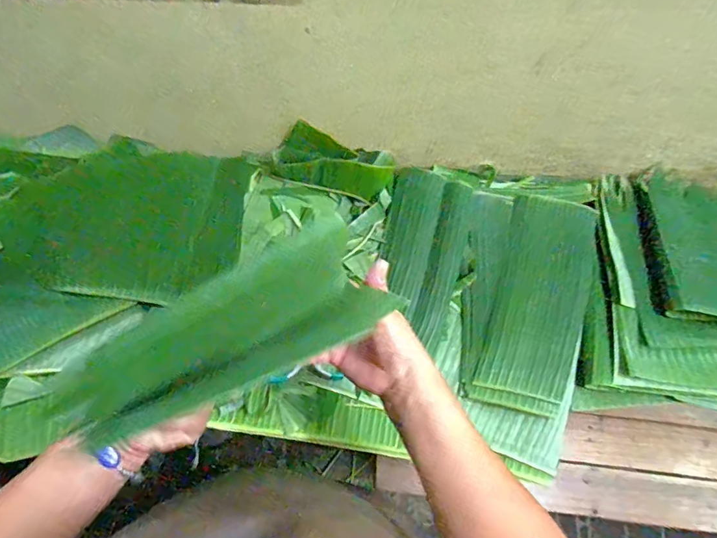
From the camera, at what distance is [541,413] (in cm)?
56.4

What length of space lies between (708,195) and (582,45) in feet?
1.11

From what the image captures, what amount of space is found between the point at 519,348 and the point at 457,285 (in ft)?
0.37

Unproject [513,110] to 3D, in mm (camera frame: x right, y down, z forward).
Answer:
(195, -200, 603)

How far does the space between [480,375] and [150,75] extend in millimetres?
589

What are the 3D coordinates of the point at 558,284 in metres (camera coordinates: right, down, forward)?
(0.263, 0.023, 0.620)

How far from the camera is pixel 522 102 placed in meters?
0.59

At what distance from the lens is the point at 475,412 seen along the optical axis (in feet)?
1.89

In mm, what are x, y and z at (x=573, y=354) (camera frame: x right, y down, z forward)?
(266, 108, 581)

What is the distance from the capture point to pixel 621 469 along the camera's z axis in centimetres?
85.3

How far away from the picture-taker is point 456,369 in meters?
0.59

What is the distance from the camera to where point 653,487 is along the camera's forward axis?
843mm

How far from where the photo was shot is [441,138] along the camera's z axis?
64.2cm

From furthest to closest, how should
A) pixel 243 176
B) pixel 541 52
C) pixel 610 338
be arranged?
pixel 243 176 > pixel 610 338 > pixel 541 52

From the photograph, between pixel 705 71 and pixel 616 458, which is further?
pixel 616 458

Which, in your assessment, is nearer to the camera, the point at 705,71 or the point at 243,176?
the point at 705,71

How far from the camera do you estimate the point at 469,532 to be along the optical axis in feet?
1.15

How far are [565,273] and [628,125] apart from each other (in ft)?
0.66

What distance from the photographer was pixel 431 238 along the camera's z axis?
64.3 centimetres

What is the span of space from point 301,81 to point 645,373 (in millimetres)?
549

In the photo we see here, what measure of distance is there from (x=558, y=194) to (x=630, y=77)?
0.18 m

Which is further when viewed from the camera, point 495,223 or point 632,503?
point 632,503

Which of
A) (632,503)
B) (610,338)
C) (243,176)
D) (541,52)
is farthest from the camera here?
(632,503)
